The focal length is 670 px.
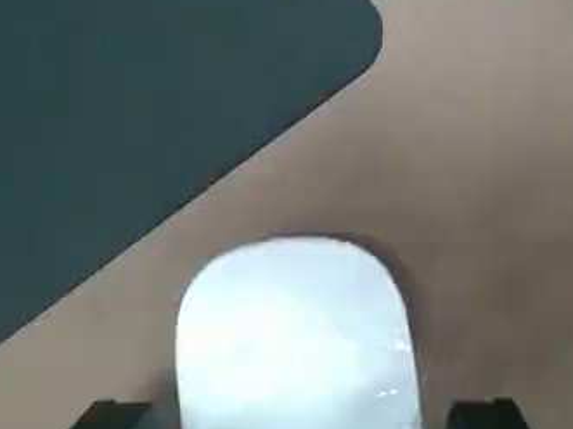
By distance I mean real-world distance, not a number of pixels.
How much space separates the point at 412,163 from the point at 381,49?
0.029m

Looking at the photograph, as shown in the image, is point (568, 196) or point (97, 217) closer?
point (568, 196)

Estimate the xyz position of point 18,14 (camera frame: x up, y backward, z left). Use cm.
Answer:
(5.0, -17.3, 6.7)

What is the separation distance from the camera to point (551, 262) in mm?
161

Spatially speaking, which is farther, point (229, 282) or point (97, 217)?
point (97, 217)

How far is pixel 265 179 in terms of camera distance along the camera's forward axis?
17.1 cm

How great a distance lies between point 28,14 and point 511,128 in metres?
0.123

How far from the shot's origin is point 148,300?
18.4 cm

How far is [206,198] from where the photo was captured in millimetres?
175

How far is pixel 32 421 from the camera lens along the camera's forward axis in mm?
197

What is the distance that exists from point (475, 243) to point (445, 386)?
39mm

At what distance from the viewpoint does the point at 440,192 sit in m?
0.164

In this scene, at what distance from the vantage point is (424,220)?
0.166 meters

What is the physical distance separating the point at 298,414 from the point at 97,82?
9.7 cm

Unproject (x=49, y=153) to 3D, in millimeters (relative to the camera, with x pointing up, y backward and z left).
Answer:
(16, -180, 61)

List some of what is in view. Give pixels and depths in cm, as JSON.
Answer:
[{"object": "white oval mouse", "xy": [293, 407], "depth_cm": 16.3}]

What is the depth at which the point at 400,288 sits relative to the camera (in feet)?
0.558
